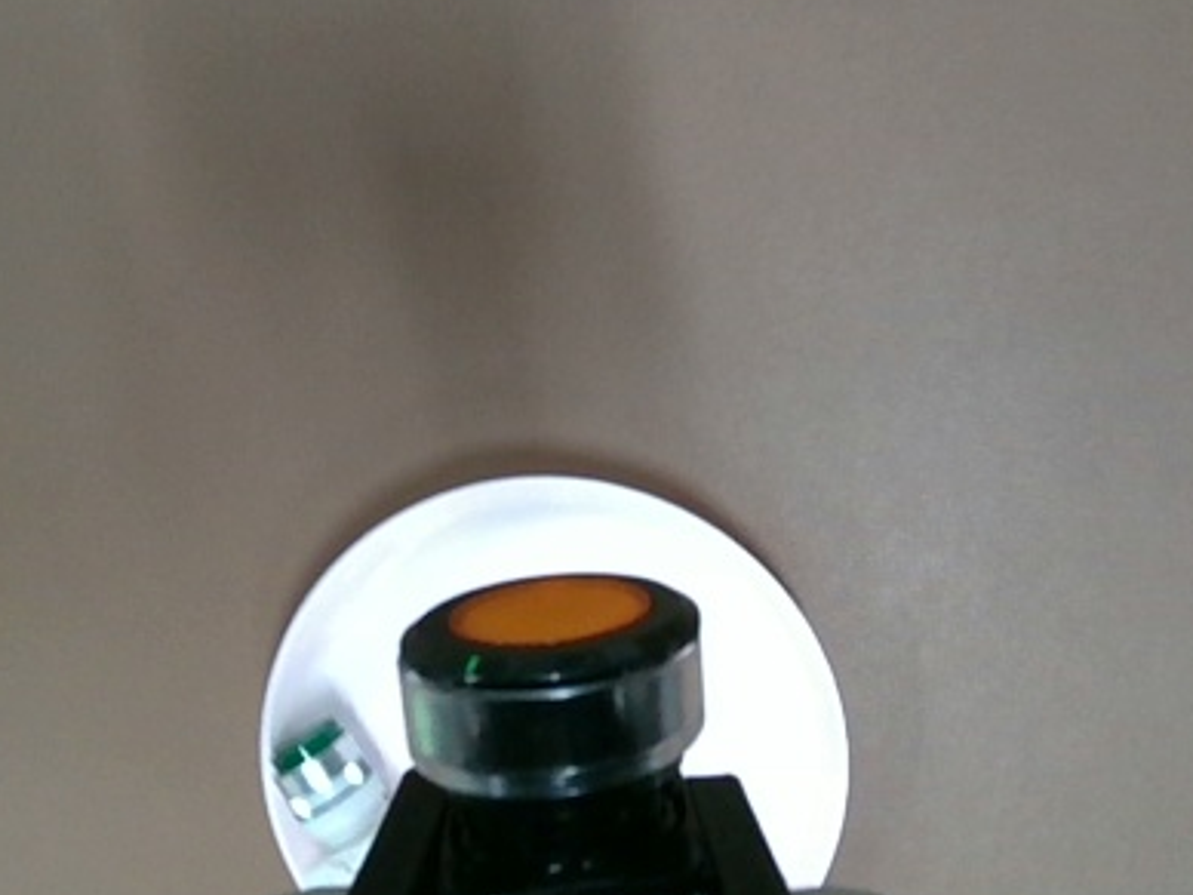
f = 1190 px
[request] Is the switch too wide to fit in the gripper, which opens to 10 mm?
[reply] Yes
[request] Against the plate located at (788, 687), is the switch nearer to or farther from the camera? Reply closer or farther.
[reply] Closer
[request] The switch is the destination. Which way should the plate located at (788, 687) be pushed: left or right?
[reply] Left
